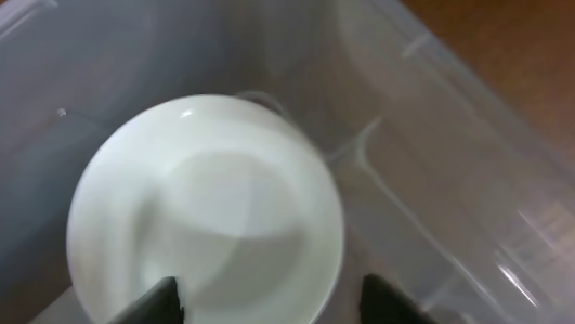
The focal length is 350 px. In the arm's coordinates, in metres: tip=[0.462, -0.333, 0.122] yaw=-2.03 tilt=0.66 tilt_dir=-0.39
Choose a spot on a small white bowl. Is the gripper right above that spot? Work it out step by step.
Small white bowl: pixel (207, 223)
Going straight down, the gripper lands at: (282, 268)
Gap right in the picture ~ -0.043 m
Gap up in the picture ~ 0.023 m
Picture right, in the arm's axes = (cos(yaw), sin(yaw)) = (cos(-2.03), sin(-2.03)) = (-0.443, -0.896)
Picture up, in the arm's axes = (-sin(yaw), cos(yaw)) = (0.896, -0.443)
Move = gap right * picture right + gap up * picture up = -0.043 * (-0.443, -0.896) + 0.023 * (0.896, -0.443) = (0.040, 0.028) m
New position = tip + move = (0.462, -0.333) + (0.040, 0.028) = (0.502, -0.305) m
Length of the move = sqrt(0.040**2 + 0.028**2) = 0.049 m
Lined up (within 0.02 m)? 0.049 >= 0.02, so no
